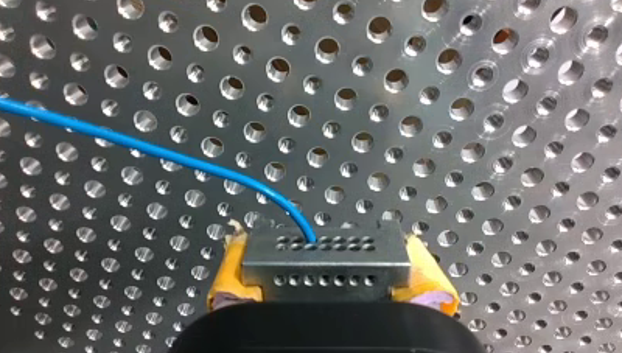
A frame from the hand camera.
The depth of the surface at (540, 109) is 18.2 cm.
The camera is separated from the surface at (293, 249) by 11.3 cm.
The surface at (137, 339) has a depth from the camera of 26.3 cm.
